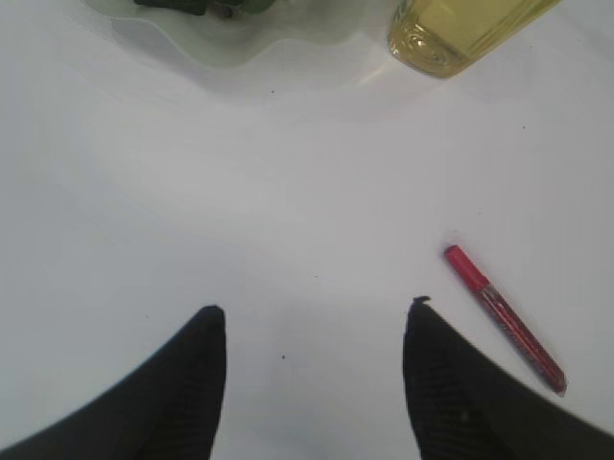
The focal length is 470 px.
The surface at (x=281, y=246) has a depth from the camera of 12.2 inches.
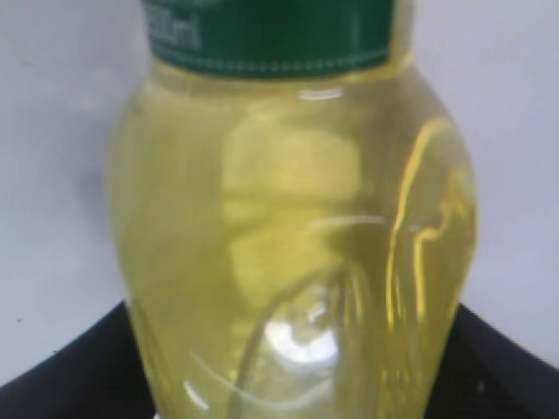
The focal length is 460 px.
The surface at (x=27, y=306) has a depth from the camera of 5.8 inches.
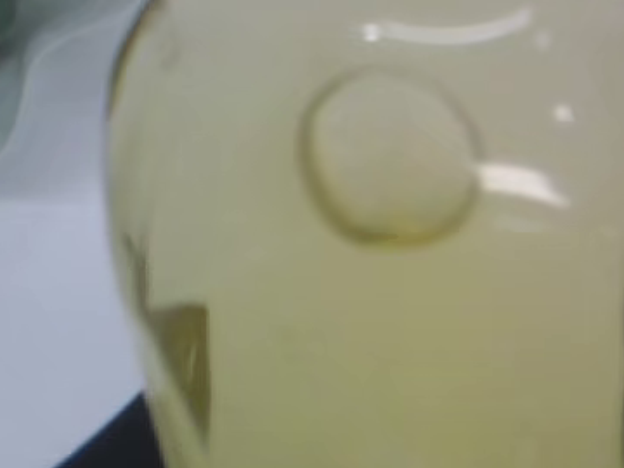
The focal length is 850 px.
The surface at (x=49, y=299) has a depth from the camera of 12.1 inches.
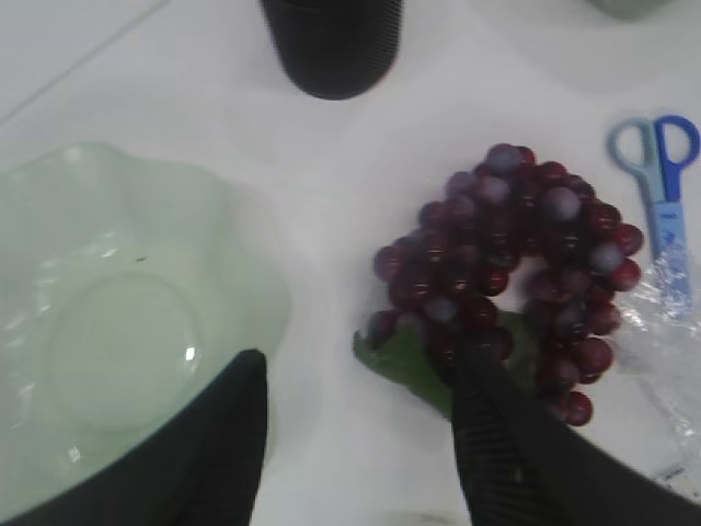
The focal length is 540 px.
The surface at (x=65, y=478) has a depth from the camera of 11.7 inches.
